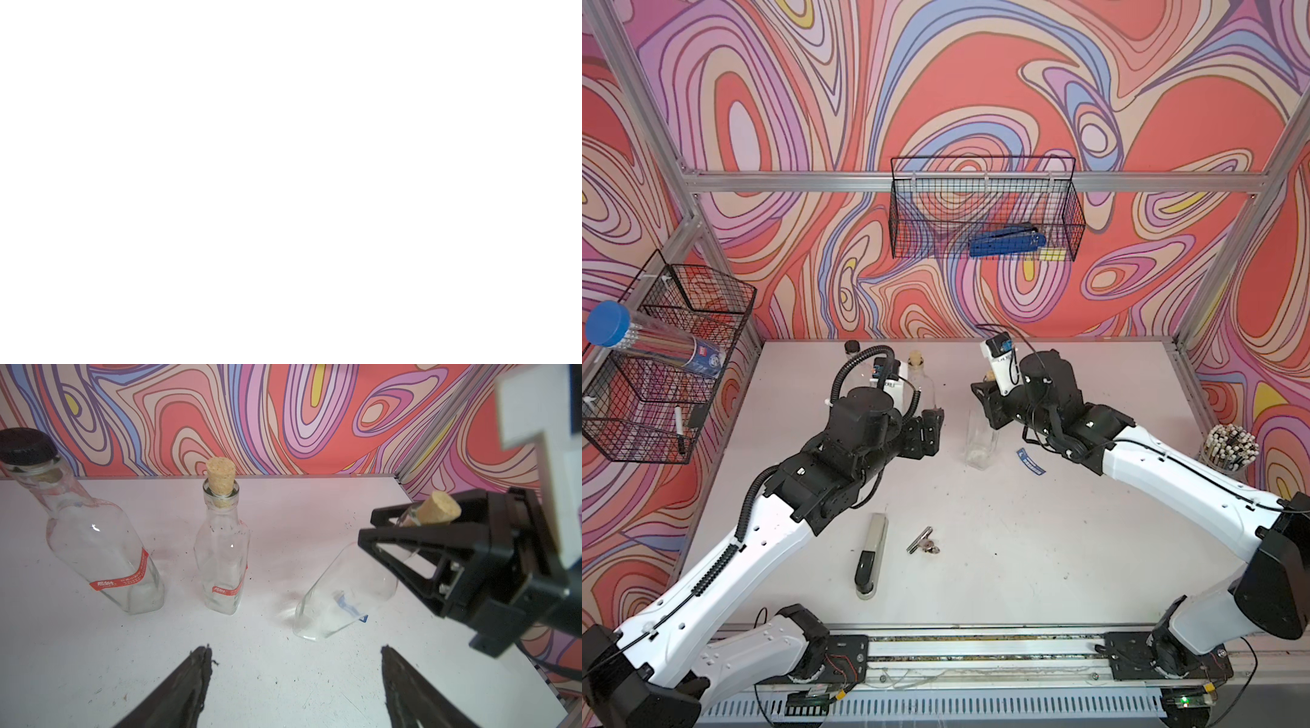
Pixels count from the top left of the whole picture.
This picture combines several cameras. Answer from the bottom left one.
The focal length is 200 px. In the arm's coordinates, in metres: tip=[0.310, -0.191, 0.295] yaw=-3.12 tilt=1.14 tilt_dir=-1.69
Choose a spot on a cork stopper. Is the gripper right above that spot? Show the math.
Cork stopper: at (438, 509)
Where the gripper would land: (240, 693)
Offset right in the picture: about 0.093 m
Offset up in the picture: about 0.083 m
Picture right, in the arm's axes = (cos(yaw), sin(yaw)) = (cos(-3.12), sin(-3.12)) = (-1.000, -0.022)
Picture up, in the arm's axes = (-sin(yaw), cos(yaw)) = (0.022, -1.000)
Move = offset right * picture right + offset up * picture up = 0.093 * (-1.000, -0.022) + 0.083 * (0.022, -1.000) = (-0.091, -0.085) m
Goal = tip + move = (0.310, -0.191) + (-0.091, -0.085) = (0.219, -0.276) m
Distance to move = sqrt((-0.091)^2 + (-0.085)^2) = 0.125 m
Lined up (within 0.02 m)? 0.125 >= 0.02, so no
